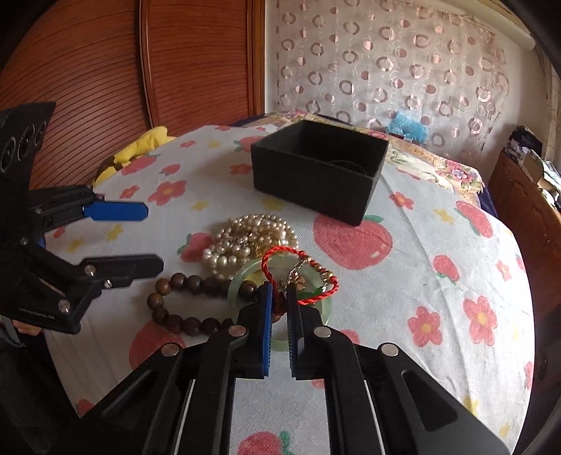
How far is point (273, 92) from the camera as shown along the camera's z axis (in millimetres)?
1957

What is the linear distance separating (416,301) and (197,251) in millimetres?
193

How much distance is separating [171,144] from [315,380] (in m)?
0.458

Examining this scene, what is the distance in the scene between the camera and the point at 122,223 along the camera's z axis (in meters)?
0.211

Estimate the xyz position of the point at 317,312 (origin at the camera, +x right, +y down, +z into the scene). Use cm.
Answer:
(1.8, 3.6, 9.6)

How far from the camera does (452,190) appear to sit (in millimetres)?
799

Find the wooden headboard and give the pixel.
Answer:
(123, 70)

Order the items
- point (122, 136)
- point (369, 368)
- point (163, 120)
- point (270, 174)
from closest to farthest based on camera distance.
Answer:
point (369, 368) → point (270, 174) → point (122, 136) → point (163, 120)

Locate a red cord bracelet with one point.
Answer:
(302, 273)

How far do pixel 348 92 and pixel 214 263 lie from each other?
210.8cm

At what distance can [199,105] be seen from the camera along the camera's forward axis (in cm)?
89.7

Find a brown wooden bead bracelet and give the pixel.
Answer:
(182, 305)

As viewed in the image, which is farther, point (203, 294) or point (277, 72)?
point (277, 72)

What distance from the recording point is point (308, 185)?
203 mm

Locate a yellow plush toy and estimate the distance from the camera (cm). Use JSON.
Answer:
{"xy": [140, 147], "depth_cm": 52.4}

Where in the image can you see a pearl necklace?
(249, 242)

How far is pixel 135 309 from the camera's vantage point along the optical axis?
0.139 m

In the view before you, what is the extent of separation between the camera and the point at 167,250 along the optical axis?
183 millimetres

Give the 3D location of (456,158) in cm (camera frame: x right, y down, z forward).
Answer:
(161.8, -71.5, 137.9)

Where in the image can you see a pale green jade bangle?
(245, 277)

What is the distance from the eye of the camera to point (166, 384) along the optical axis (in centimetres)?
4.8

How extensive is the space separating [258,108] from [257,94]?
12.7cm

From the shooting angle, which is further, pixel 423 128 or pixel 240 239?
pixel 423 128
